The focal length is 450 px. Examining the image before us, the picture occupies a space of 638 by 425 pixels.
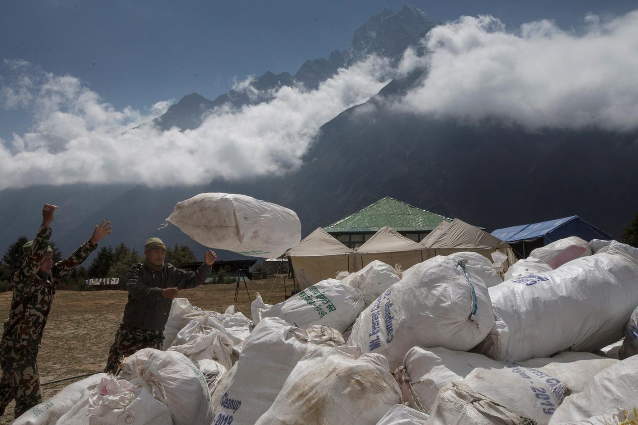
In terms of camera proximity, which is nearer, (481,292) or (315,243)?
(481,292)

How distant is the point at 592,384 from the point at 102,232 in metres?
3.26

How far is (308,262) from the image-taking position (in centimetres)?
1327

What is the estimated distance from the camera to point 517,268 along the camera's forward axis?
3.66 m

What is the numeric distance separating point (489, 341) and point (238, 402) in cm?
135

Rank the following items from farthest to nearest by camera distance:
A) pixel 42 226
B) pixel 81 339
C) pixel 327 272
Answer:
pixel 327 272 → pixel 81 339 → pixel 42 226

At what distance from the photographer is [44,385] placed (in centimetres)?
446

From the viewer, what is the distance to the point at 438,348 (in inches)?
93.1

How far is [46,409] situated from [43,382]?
2682mm

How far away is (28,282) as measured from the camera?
3085 mm

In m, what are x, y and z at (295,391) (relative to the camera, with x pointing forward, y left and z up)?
(1.77, 0.10, -0.69)

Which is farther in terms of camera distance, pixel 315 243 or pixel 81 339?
pixel 315 243

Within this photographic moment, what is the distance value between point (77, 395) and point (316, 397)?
5.25 ft

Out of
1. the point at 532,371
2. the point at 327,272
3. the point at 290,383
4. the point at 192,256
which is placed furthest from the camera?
the point at 192,256

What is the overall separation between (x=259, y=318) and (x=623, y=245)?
2.83 m

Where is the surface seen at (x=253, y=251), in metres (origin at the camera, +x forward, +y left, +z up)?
(3.46, 0.52, -0.30)

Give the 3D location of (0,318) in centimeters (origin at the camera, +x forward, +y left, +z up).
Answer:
(1023, 768, -257)

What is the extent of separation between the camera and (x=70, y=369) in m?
5.29

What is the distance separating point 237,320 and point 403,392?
2.46 metres

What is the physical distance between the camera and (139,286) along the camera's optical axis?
11.3 feet

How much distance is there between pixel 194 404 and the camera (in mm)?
2277

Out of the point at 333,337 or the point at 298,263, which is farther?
the point at 298,263

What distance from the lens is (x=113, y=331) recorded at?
319 inches
